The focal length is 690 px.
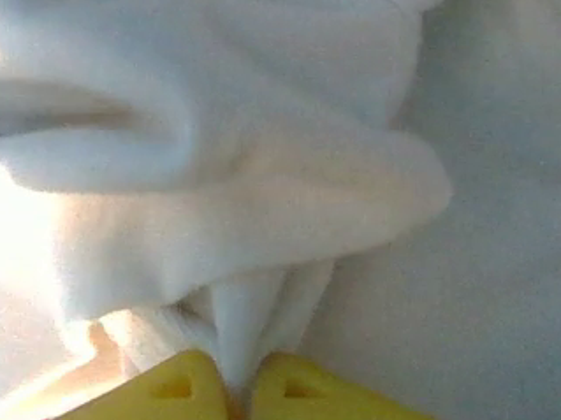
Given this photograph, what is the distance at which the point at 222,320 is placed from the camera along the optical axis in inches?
3.60

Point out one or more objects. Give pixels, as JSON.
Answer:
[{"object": "white t-shirt", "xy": [248, 97]}]

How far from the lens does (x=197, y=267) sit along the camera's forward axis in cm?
9.4

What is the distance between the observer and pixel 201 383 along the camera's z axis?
3.26 inches

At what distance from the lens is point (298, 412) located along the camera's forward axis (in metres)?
0.08

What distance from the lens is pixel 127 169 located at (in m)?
0.09

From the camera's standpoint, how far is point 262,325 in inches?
3.66
